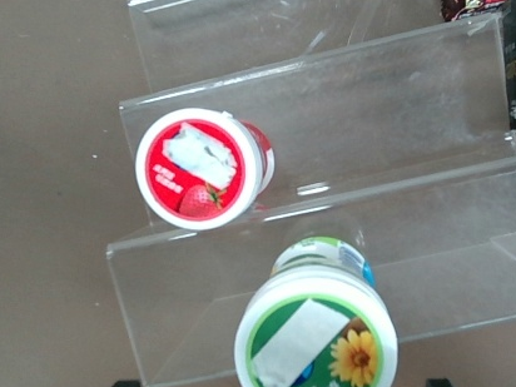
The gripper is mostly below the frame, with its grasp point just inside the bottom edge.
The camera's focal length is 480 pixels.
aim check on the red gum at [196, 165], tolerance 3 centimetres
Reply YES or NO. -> NO
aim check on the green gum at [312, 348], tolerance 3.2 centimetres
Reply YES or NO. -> YES
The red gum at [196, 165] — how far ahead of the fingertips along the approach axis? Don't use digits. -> seven centimetres
